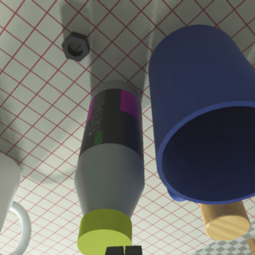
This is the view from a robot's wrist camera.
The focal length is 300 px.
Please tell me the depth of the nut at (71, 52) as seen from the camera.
Roughly 24.3 centimetres from the viewpoint.
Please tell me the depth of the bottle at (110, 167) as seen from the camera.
Roughly 18.1 centimetres from the viewpoint.
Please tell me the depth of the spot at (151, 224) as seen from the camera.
Roughly 39.4 centimetres from the viewpoint.
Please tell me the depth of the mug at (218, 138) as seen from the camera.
Roughly 23.6 centimetres from the viewpoint.
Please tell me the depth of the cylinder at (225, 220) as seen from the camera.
Roughly 26.2 centimetres from the viewpoint.
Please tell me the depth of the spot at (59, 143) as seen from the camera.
Roughly 31.0 centimetres from the viewpoint.
